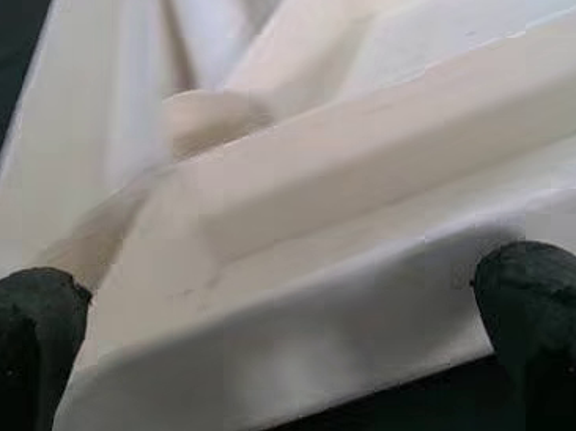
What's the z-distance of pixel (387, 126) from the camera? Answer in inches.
5.1 inches.
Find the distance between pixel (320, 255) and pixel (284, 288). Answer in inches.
0.5 inches.
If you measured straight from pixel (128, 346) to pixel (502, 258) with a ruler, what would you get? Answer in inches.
2.4 inches.
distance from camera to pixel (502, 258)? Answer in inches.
3.7 inches.
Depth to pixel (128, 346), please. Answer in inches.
4.2 inches.
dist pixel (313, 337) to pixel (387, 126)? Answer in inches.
1.8 inches.
